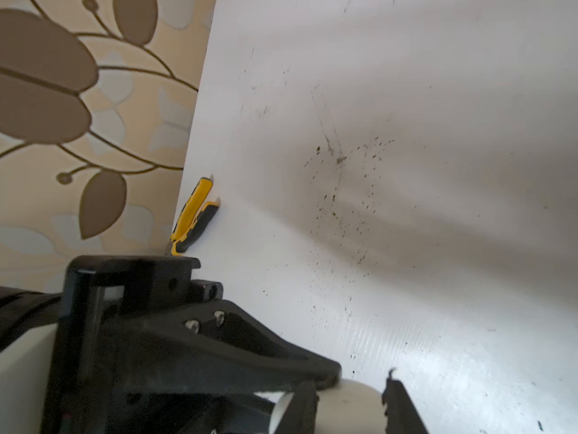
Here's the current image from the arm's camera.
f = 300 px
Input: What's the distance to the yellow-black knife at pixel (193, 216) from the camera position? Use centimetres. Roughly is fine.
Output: Looks like 49 cm.
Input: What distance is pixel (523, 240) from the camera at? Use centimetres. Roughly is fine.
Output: Its depth is about 15 cm.
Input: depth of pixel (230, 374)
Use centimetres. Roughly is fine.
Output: 12 cm or so.
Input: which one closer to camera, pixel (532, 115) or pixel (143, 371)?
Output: Pixel (143, 371) is closer.
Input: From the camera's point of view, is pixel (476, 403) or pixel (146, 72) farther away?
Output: pixel (146, 72)
